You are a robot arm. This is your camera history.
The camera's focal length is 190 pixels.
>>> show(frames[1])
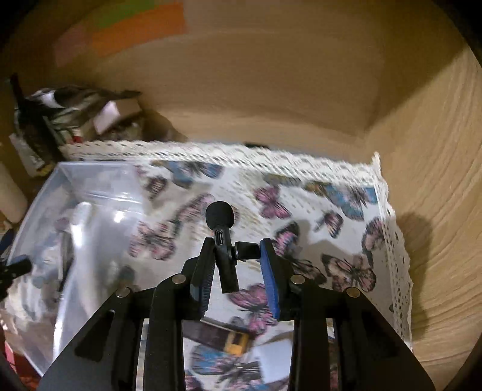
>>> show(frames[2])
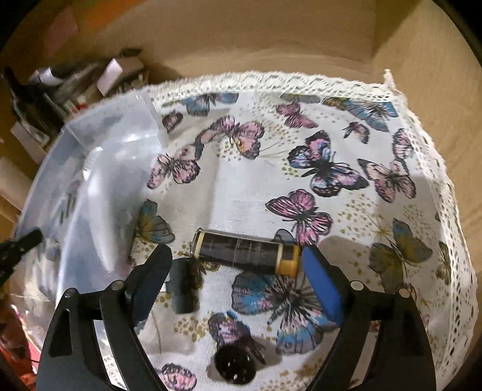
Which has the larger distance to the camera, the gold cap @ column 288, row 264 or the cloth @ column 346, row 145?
the cloth
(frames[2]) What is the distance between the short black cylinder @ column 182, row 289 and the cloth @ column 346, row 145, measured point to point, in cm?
21.0cm
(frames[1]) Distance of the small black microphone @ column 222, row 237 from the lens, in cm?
11.7cm
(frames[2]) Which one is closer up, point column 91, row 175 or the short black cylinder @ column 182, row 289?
the short black cylinder @ column 182, row 289
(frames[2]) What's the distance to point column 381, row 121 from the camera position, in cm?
17.5cm
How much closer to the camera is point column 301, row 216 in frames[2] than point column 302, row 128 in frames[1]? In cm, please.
15.3cm
